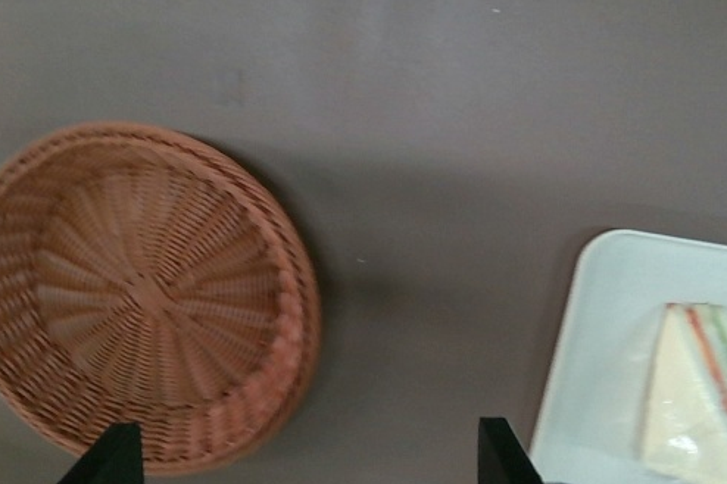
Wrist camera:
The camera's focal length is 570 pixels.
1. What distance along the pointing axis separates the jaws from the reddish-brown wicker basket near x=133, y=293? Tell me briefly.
31.4 centimeters more.
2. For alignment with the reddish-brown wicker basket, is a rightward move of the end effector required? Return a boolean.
false
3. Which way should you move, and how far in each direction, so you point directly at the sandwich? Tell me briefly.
Adjust 27.8 centimeters right and 12.0 centimeters down.
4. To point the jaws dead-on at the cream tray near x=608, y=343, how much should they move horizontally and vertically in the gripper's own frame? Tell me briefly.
Move 22.9 centimeters right and 10.1 centimeters down.
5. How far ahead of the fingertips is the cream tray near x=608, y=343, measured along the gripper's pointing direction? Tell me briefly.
I'd say 29.4 centimeters.
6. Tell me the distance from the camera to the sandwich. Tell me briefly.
Estimated at 40.6 centimeters.
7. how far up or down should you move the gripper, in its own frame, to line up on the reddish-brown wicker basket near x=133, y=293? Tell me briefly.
You'd move 6.4 centimeters down.
